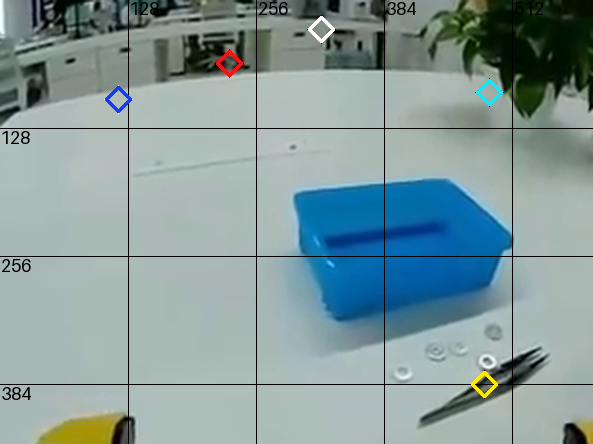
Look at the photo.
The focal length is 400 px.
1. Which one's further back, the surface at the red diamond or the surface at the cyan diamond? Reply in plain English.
In terms of distance to the camera, between the surface at the red diamond and the surface at the cyan diamond the larger belongs to the surface at the red diamond.
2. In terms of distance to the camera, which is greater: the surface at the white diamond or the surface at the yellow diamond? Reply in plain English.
Seen from the camera, of the surface at the white diamond and the surface at the yellow diamond the further one is the surface at the white diamond.
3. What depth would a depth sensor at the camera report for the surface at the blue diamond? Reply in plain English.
The distance between the lens and the surface at the blue diamond is 87.9 cm.
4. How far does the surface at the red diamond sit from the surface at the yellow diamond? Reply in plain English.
The distance from the surface at the yellow diamond to the surface at the red diamond is 466.4 cm.
